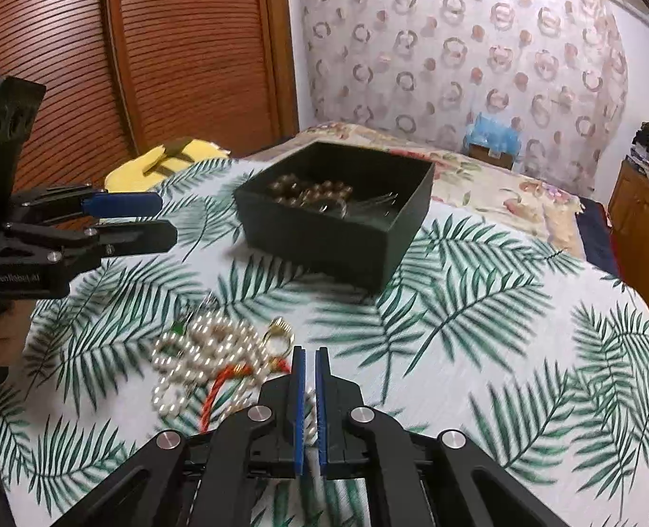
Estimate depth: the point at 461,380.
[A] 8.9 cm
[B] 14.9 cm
[B] 14.9 cm
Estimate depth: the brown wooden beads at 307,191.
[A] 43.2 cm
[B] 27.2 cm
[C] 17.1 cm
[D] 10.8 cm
[B] 27.2 cm
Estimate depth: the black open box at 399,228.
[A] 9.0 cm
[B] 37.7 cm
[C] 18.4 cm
[C] 18.4 cm
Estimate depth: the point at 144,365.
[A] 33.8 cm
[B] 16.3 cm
[B] 16.3 cm
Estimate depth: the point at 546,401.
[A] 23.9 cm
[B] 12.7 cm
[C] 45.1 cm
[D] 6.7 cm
[B] 12.7 cm
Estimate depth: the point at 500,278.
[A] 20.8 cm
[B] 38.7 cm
[A] 20.8 cm
